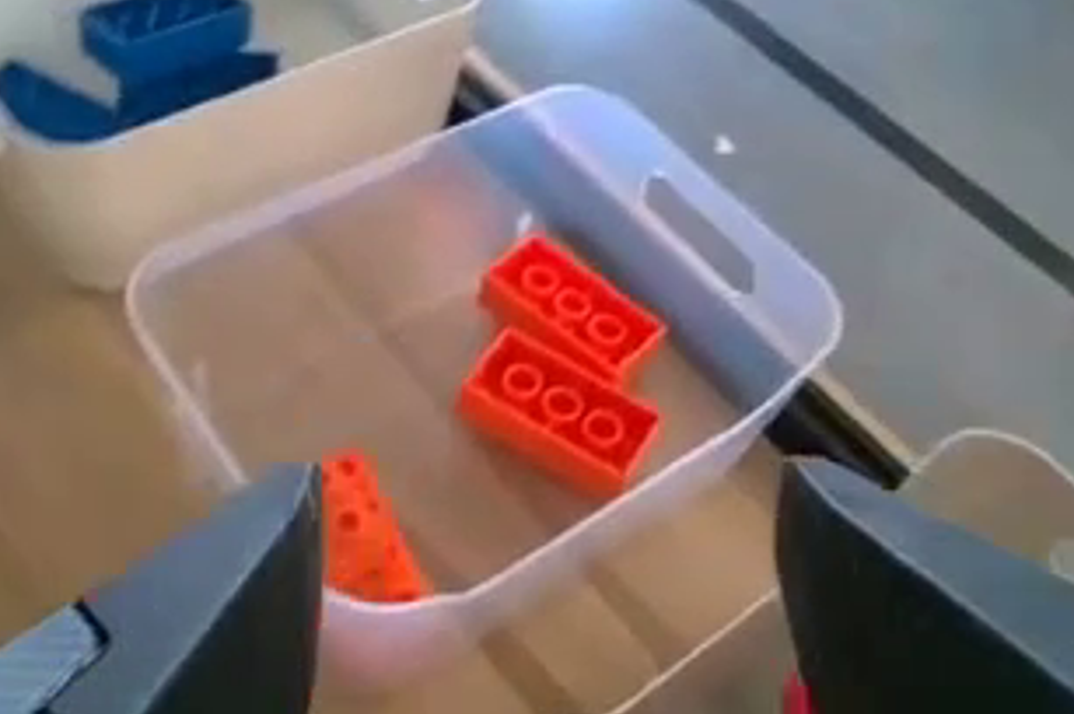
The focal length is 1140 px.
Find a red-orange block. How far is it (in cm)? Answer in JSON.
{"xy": [540, 400], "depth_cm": 39.9}
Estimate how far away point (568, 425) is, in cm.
39.4
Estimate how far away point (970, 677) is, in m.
0.073
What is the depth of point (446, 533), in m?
0.385
